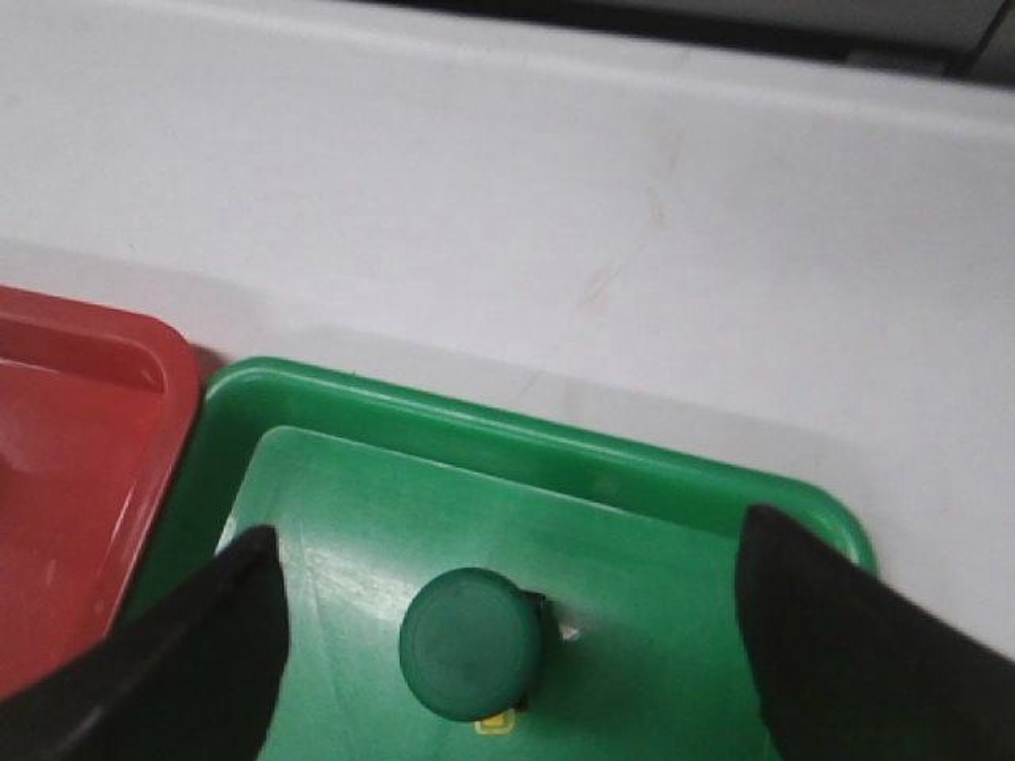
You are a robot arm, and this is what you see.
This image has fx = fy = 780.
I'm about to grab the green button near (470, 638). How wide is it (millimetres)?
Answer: approximately 39 mm
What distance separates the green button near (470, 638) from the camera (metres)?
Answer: approximately 0.210 m
